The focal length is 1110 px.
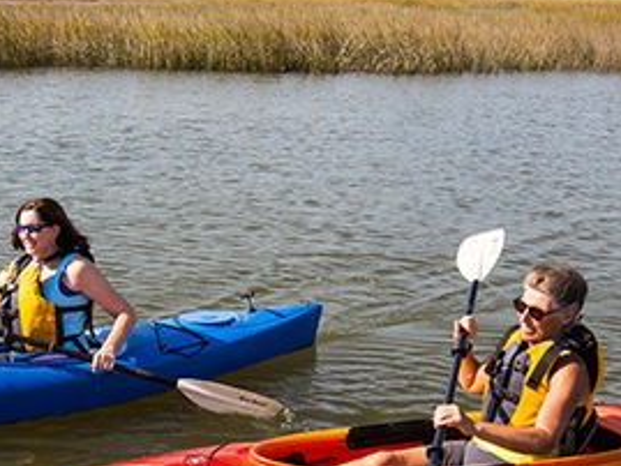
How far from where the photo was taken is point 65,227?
5.70 meters

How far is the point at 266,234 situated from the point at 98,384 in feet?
14.7

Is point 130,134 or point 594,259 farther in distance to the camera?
point 130,134

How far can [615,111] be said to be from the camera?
1997 centimetres

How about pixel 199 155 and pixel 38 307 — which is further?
pixel 199 155

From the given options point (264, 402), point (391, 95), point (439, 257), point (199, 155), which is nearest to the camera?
point (264, 402)

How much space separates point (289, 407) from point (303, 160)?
7.94 meters

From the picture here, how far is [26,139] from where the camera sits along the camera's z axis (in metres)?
14.6

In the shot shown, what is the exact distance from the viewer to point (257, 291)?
8.53 m

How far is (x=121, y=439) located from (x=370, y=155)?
9.39 m

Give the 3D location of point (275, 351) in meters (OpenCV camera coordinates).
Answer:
(-0.22, 0.76, 7.17)

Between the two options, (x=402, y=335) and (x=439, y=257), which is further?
(x=439, y=257)

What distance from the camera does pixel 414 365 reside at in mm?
7221

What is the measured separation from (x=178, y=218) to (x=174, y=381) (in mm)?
4803

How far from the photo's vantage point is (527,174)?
1422 centimetres

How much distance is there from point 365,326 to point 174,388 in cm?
190

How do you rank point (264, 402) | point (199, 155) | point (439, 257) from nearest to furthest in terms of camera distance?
point (264, 402) < point (439, 257) < point (199, 155)

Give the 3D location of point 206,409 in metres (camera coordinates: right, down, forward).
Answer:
(-0.58, 1.00, 6.25)

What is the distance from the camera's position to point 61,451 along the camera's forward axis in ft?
18.3

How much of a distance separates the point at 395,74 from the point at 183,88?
17.6 feet

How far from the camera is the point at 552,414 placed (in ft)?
15.6

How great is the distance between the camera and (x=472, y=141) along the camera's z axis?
1651cm

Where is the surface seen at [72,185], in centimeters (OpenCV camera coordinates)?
(-258, -53, 1193)
